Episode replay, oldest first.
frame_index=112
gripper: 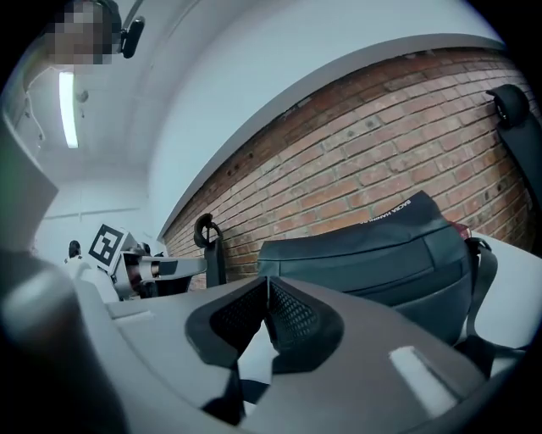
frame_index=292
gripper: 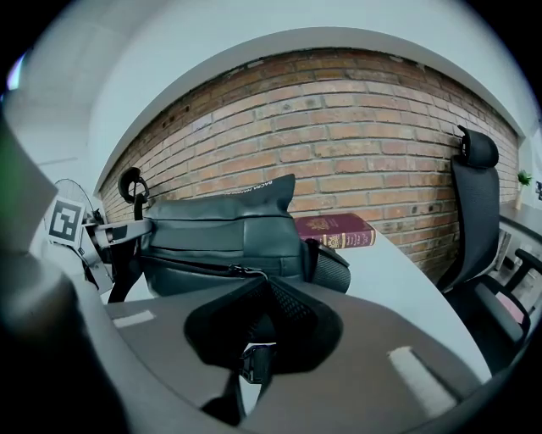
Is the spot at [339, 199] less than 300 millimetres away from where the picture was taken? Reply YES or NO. NO
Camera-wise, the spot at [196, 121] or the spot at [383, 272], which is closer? The spot at [383, 272]
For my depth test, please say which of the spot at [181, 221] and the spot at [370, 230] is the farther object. The spot at [370, 230]
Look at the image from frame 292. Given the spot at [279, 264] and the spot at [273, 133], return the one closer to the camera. The spot at [279, 264]
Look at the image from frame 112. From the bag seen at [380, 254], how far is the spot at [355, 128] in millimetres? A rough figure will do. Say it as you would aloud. Four hundred seventy-seven millimetres
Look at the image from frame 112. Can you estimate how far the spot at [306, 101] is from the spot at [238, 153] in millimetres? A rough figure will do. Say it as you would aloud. Four hundred forty-six millimetres
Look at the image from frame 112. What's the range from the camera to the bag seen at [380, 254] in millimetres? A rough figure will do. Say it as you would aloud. One hundred fifteen millimetres
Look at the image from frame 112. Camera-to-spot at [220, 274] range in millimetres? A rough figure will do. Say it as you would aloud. Four hundred seventy-five millimetres
